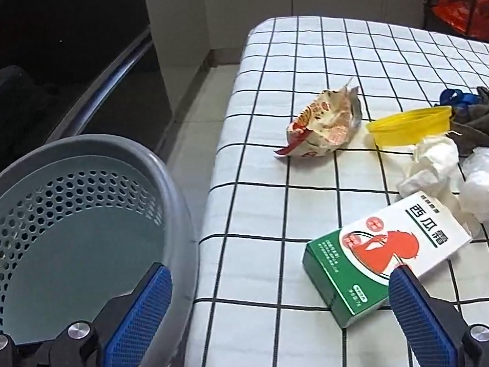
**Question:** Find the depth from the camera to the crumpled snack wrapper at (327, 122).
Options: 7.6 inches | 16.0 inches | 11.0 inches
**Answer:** 11.0 inches

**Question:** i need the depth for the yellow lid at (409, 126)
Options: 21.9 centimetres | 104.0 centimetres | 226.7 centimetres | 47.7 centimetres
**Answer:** 21.9 centimetres

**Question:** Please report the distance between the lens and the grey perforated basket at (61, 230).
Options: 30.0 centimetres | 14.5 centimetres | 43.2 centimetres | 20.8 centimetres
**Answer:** 30.0 centimetres

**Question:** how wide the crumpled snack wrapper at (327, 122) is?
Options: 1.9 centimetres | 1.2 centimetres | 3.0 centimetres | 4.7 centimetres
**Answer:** 4.7 centimetres

